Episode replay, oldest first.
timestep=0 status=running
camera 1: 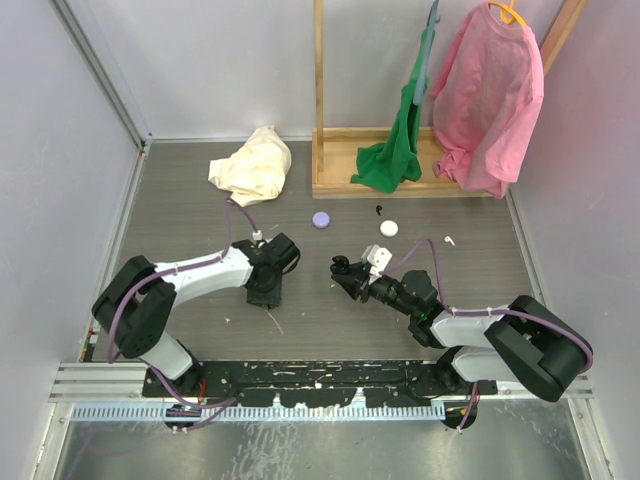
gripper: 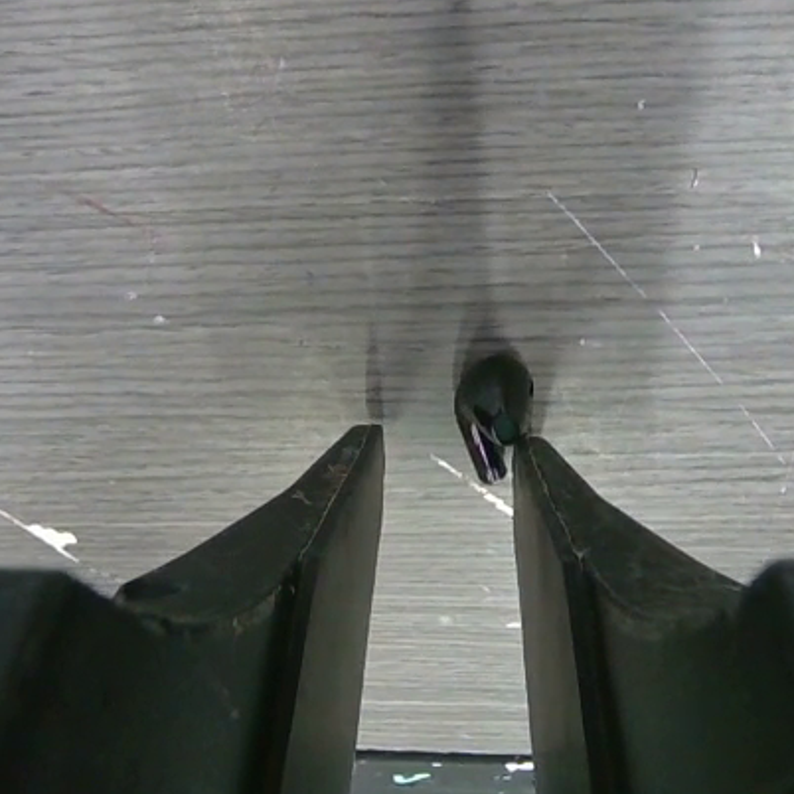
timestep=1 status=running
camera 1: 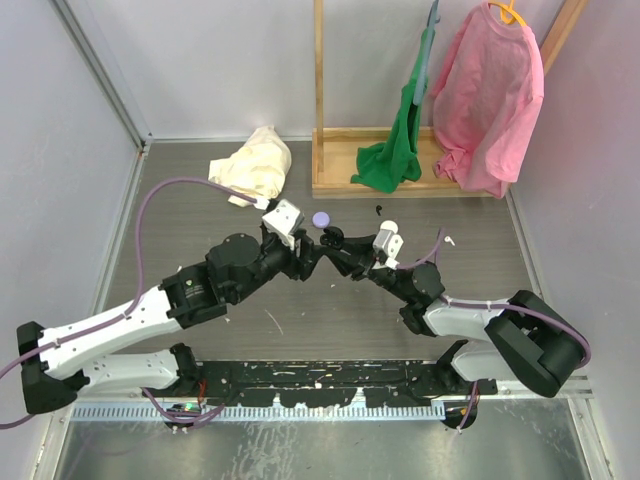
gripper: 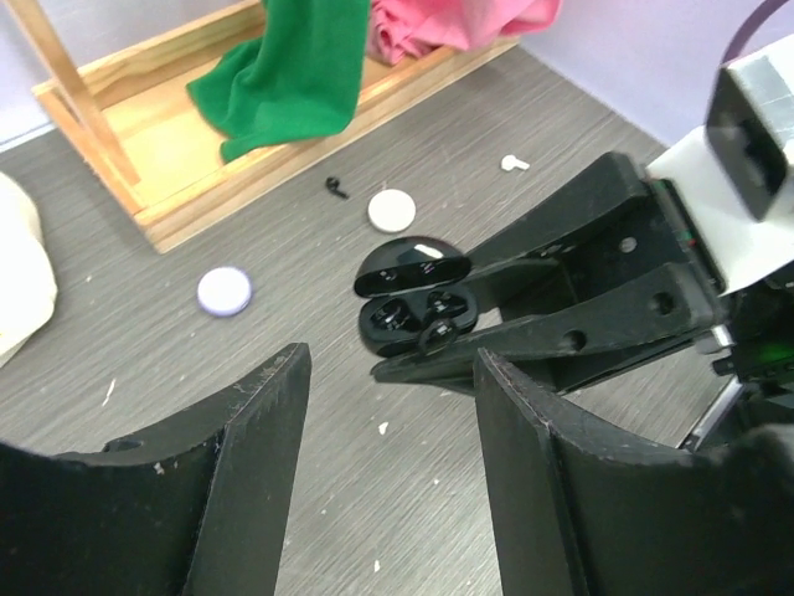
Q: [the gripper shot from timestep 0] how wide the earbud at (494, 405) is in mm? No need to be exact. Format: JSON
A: {"answer_mm": 14}
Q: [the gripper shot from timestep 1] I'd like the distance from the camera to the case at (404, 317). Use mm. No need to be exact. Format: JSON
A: {"answer_mm": 191}
